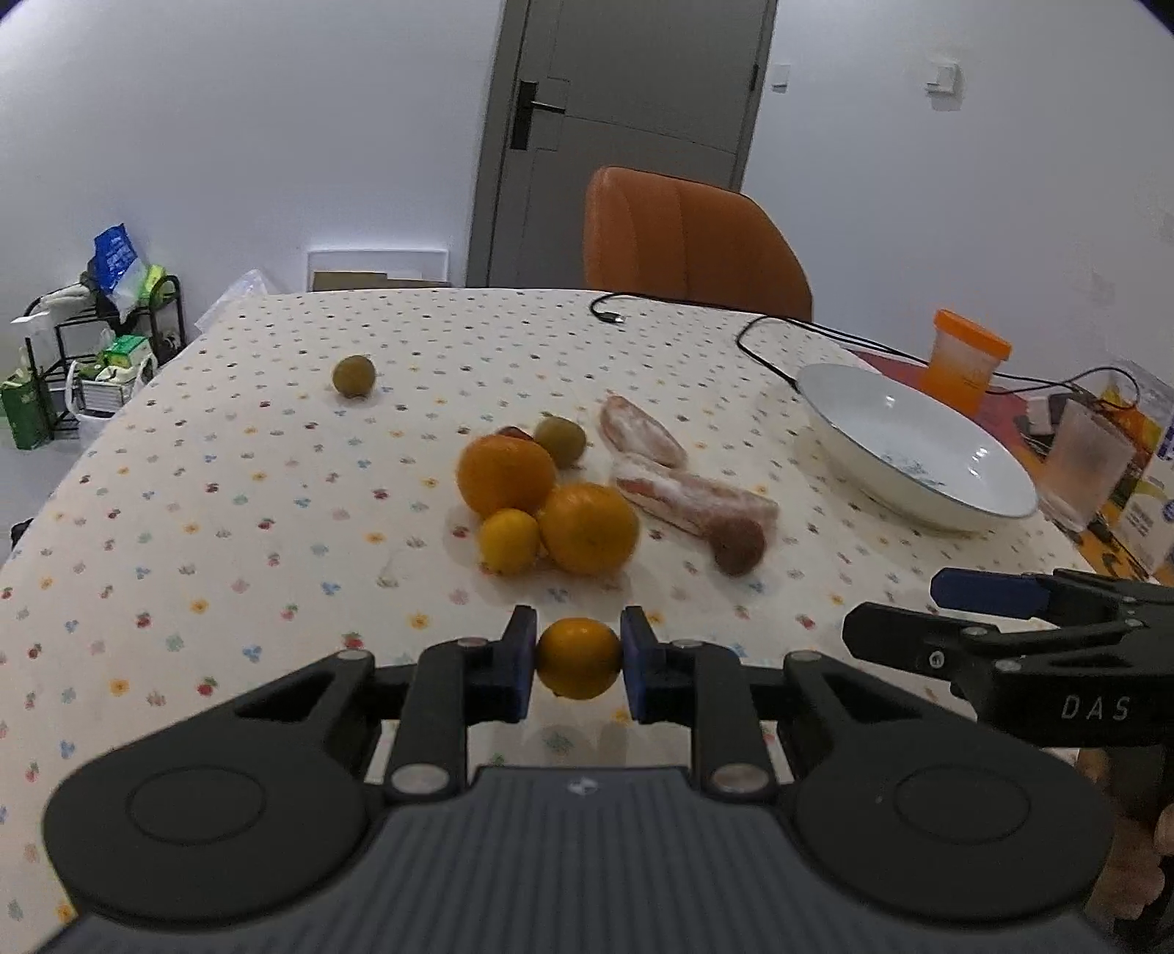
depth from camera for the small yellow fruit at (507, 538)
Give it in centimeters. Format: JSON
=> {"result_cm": 21.0}
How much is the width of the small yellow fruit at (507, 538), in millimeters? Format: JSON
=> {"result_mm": 24}
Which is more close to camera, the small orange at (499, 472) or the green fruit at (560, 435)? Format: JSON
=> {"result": "small orange"}
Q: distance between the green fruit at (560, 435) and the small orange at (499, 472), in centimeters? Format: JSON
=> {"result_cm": 6.4}
